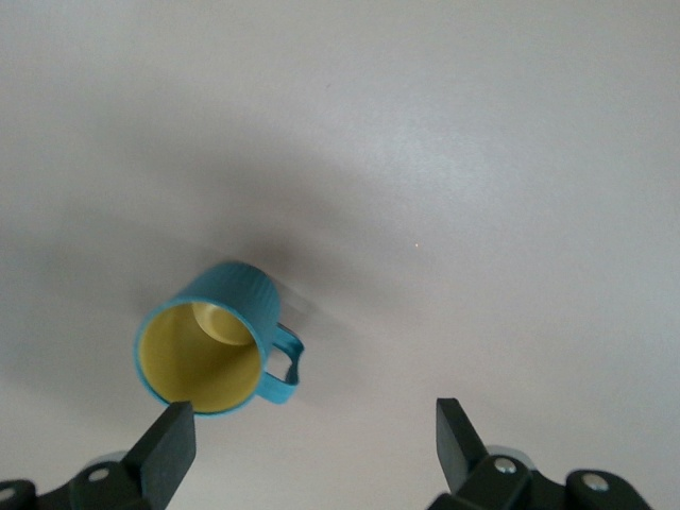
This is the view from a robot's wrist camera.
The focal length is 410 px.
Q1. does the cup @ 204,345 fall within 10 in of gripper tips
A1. yes

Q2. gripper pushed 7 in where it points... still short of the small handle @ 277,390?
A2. no

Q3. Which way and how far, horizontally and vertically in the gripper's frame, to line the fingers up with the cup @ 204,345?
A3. 3.8 in left / 1.2 in down

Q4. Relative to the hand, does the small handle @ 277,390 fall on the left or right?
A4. left

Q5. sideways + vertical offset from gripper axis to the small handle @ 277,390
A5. 1.3 in left / 1.8 in down

